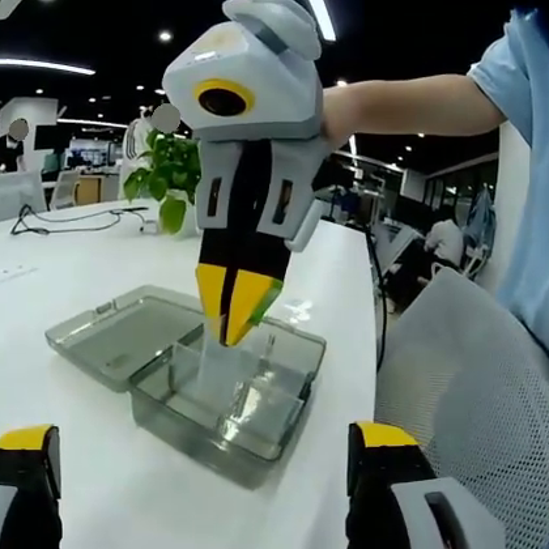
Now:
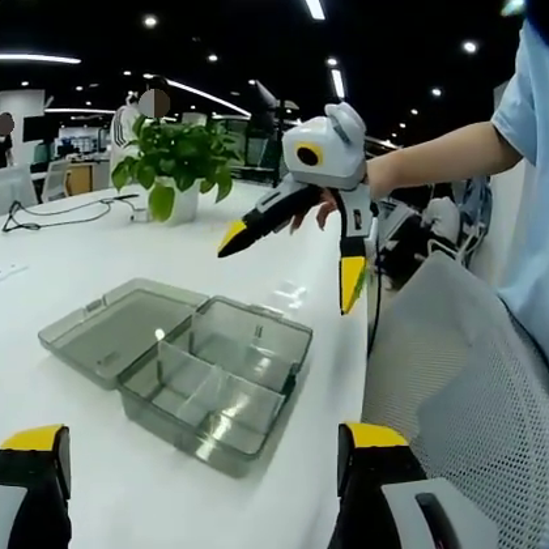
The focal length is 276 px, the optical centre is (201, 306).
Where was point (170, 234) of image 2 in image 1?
[180, 246]
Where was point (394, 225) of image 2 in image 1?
[398, 248]
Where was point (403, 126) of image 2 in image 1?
[409, 149]
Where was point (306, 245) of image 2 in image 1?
[313, 263]
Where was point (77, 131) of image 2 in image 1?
[88, 143]
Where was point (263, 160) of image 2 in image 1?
hidden
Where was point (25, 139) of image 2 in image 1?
[36, 147]
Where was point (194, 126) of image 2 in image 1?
hidden
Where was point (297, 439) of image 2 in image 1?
[311, 448]
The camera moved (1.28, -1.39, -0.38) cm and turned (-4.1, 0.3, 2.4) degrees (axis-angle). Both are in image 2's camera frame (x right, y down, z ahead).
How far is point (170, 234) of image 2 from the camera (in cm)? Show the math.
Same point in image 1: (180, 246)
Lens distortion: small
Without the rotation = (180, 246) rotated by (4.1, -0.3, -2.4) degrees = (175, 226)
Disparity in y = 226 - 234 = -8 px, too small to triangulate
Depth ≈ 63.1 cm
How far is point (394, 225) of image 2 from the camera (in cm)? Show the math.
Same point in image 1: (398, 248)
Lens distortion: too large to triangulate
Depth ≈ 103.4 cm
